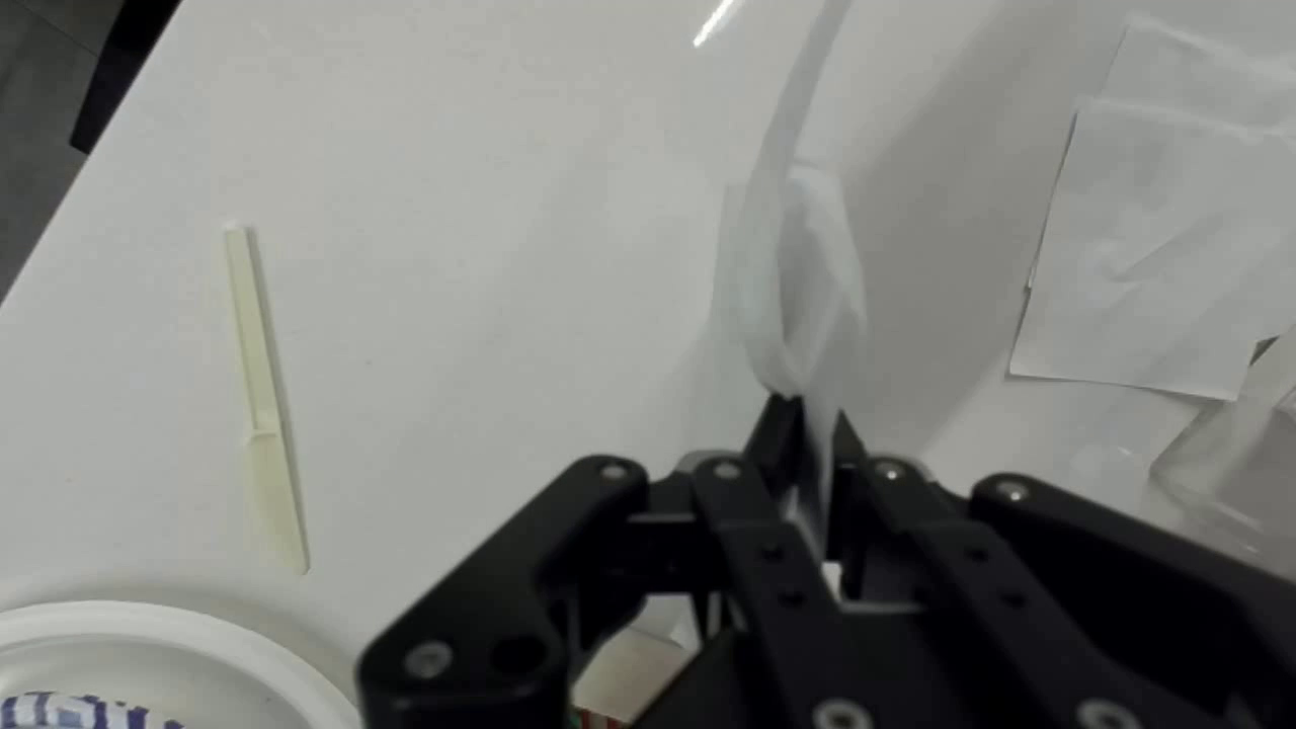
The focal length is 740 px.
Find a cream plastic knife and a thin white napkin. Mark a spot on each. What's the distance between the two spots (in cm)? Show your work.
Cream plastic knife: pixel (261, 405), depth ≈ 30.2 cm
Thin white napkin: pixel (799, 263), depth ≈ 16.2 cm
Difference across the image ≈ 19.5 cm
Depth difference = 30.2 − 16.2 = 14.0 cm
Total distance = √(difference across the image² + depth difference²) = √(19.5² + 14.0²) = 24.0 cm
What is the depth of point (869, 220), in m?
0.321
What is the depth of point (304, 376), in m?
0.302
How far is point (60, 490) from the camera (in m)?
0.299
